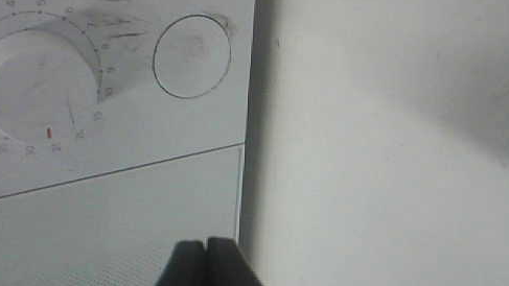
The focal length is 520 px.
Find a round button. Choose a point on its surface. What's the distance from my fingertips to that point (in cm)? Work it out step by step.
Where the fingertips would meet: at (203, 278), depth: about 12.0 cm
Round button: at (192, 53), depth: about 21.4 cm
Ahead = object depth - fingertip depth = 21.4 - 12.0 = 9.4 cm
Right of the fingertips: about -0.4 cm
Down from the fingertips: about -6.8 cm
Distance = sqrt(ahead^2 + right^2 + down^2) = sqrt(9.4^2 + (-0.4)^2 + (-6.8)^2) = 11.6 cm
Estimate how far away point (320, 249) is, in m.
0.24
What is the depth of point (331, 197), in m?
0.22
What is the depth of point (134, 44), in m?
0.20
